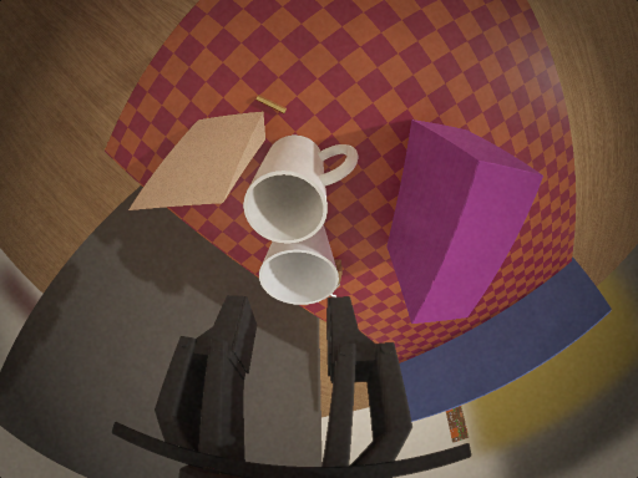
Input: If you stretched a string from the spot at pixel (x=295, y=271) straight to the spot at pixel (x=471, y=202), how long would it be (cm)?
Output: 23cm
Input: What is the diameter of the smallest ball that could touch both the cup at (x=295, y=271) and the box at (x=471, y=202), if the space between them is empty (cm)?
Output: 8cm
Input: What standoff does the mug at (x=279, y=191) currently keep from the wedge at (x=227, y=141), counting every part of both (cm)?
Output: 1cm
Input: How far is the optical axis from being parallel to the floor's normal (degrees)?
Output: 37 degrees
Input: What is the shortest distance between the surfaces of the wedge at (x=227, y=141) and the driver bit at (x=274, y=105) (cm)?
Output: 1cm
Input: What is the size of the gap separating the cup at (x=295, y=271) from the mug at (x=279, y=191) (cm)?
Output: 2cm
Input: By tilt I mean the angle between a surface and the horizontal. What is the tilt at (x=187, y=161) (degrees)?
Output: 78 degrees
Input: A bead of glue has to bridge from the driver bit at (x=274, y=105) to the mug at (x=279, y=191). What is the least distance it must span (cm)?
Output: 3cm
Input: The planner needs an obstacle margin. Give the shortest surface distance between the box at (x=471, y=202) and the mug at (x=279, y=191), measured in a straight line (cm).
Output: 7cm
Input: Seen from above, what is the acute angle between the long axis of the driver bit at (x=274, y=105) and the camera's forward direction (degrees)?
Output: 58 degrees
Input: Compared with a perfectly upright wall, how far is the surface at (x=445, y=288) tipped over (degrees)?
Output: 90 degrees
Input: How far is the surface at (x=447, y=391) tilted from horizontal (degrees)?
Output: 90 degrees
